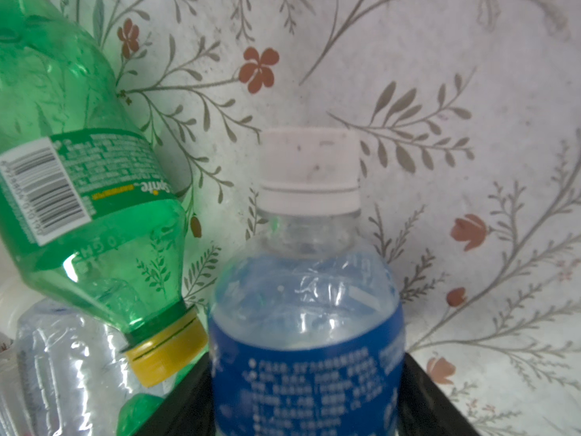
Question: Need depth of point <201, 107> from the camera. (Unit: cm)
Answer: Approximately 13.0 centimetres.

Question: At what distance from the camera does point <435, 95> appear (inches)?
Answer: Depth: 3.5 inches.

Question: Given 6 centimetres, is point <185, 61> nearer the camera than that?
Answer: no

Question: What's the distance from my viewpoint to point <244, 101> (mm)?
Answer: Looks like 120 millimetres.

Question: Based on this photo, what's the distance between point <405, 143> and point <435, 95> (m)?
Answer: roughly 0.018 metres

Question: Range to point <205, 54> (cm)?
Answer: Estimated at 12.3 centimetres.

